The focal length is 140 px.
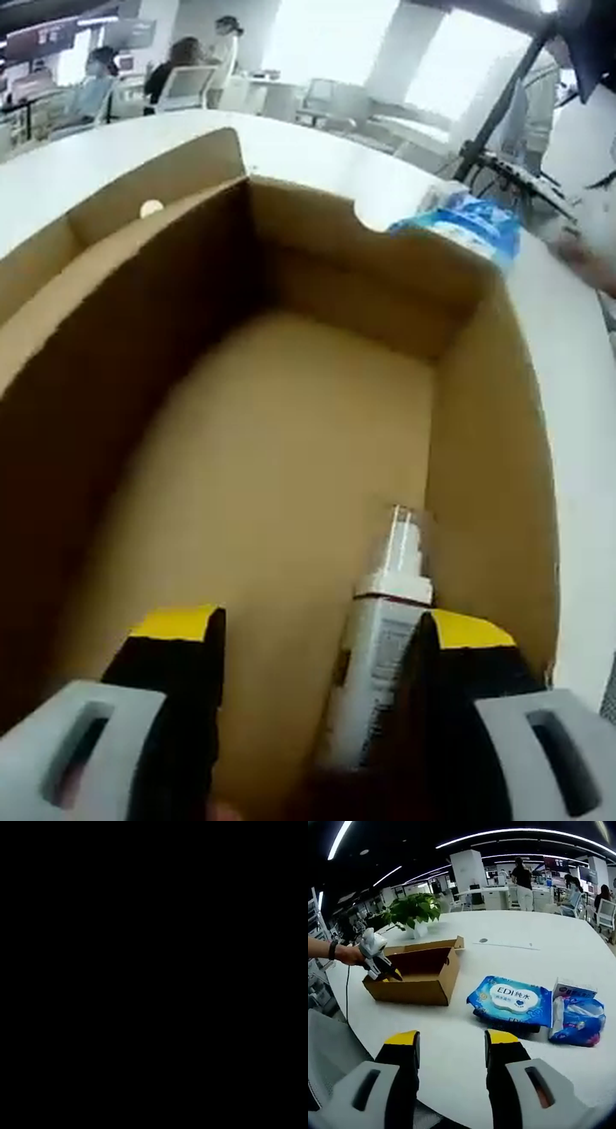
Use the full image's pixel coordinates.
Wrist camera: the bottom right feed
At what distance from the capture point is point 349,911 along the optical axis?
12.350 feet

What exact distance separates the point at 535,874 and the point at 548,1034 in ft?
19.11

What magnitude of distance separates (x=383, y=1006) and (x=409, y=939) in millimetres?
577

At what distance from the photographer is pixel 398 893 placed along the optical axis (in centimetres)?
480.8

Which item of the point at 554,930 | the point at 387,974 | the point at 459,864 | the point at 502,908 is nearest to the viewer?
the point at 387,974

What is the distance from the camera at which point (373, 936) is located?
315mm

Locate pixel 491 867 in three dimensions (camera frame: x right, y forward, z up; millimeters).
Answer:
(1407, 4505, 4737)

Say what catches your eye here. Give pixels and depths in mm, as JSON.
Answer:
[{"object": "box", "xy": [416, 975], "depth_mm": 478}, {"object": "potted plant", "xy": [412, 911], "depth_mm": 671}, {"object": "blue soft wipes pack", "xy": [513, 1001], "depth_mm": 263}]

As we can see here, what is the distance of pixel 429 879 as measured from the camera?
4.78 meters

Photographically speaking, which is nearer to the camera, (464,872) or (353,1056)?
(353,1056)

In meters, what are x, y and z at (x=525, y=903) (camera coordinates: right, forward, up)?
(1.293, 2.204, 1.387)

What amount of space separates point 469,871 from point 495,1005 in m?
5.81

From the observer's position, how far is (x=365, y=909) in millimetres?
4268

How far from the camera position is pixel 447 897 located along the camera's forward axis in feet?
15.43

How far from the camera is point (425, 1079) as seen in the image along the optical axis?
19.9 centimetres

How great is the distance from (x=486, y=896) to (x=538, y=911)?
4.136ft

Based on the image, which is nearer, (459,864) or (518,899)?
(518,899)

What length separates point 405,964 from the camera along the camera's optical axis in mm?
480
